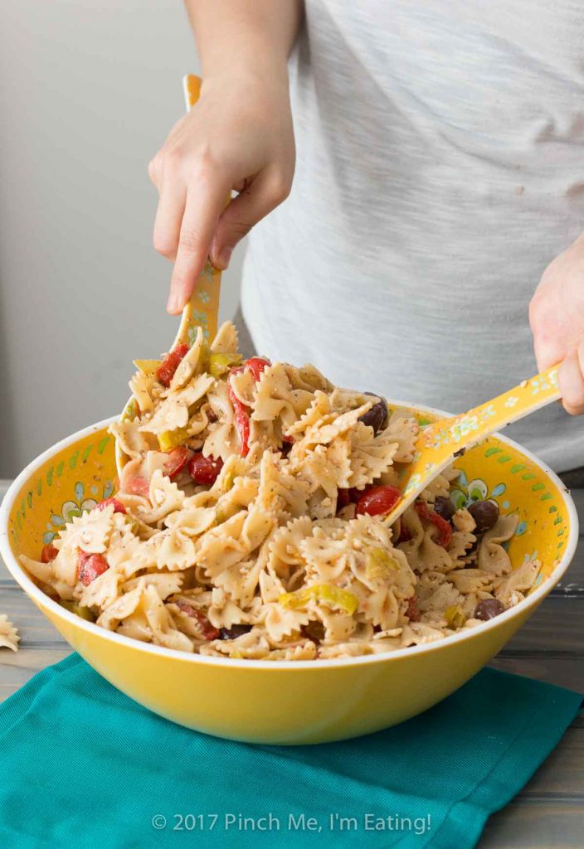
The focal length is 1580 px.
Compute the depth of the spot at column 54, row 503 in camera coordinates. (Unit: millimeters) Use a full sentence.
Along the camera's viewing axis, the spot at column 54, row 503 is 1012 millimeters out.

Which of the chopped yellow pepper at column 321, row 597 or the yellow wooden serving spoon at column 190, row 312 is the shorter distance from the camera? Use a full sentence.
From the camera's viewpoint, the closer of the chopped yellow pepper at column 321, row 597 and the yellow wooden serving spoon at column 190, row 312 is the chopped yellow pepper.

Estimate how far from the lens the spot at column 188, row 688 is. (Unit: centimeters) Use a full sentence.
The spot at column 188, row 688 lies at roughly 84.0 centimeters from the camera.

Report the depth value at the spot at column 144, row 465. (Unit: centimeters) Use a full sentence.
The camera sees the spot at column 144, row 465 at a depth of 97.7 centimeters.

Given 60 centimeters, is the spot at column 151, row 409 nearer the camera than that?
no

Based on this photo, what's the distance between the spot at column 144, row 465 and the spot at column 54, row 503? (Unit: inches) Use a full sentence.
The actual distance between the spot at column 144, row 465 and the spot at column 54, row 503 is close to 2.9 inches.

